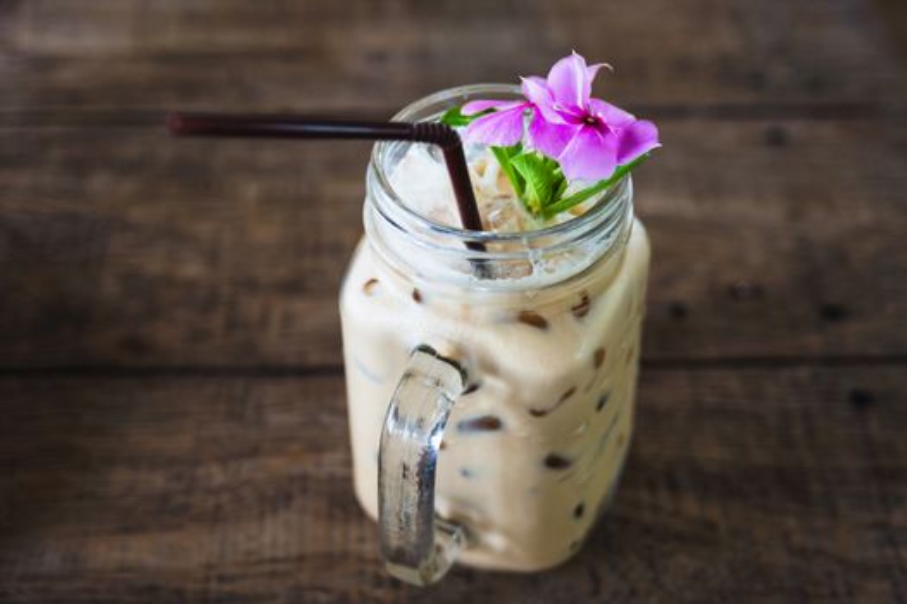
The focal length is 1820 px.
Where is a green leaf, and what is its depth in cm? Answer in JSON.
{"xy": [592, 188], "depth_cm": 47.9}
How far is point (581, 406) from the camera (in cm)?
51.6
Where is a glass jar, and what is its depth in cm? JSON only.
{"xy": [488, 375], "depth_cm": 50.0}
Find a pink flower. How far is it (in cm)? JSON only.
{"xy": [566, 123], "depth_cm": 46.7}
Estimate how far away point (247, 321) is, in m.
0.64
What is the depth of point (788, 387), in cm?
62.2
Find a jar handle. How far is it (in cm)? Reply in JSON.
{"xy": [416, 470], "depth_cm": 49.0}
